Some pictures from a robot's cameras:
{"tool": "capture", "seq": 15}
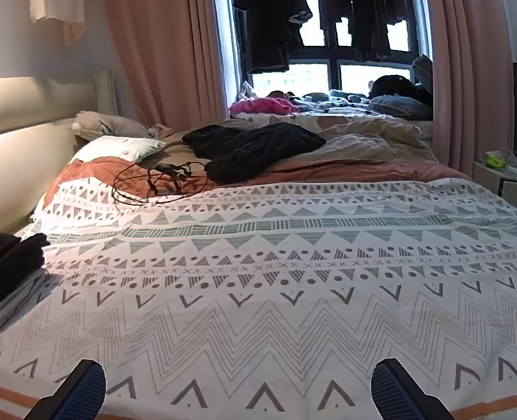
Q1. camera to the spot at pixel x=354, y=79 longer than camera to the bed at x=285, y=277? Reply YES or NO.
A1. YES

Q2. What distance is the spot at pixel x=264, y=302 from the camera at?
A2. 1.5 ft

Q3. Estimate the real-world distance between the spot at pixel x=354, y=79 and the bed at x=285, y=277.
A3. 8.2 ft

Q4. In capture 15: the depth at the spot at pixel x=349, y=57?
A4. 8.1 ft

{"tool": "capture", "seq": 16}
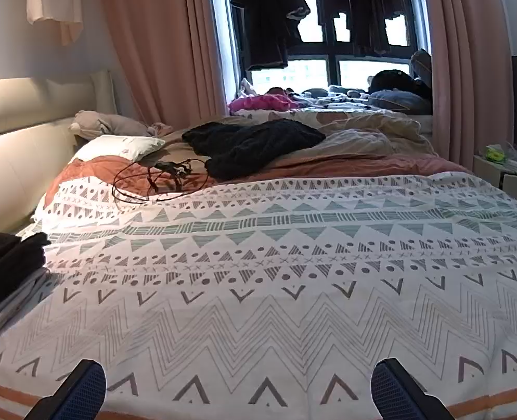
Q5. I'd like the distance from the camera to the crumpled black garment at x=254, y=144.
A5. 3.8 ft

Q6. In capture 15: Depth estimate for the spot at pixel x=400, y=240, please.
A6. 2.1 ft

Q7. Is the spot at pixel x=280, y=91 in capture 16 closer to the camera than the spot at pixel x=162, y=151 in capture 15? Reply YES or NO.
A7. NO

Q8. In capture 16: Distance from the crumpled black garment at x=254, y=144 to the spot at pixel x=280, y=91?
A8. 3.9 ft

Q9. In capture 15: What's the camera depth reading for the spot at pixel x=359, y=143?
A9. 4.2 ft

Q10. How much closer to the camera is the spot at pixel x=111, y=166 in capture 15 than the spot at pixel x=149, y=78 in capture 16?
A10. 1.9 ft

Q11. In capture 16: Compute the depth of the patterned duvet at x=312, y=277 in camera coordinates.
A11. 1.6 ft

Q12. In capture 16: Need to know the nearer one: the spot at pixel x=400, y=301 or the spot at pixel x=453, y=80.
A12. the spot at pixel x=400, y=301

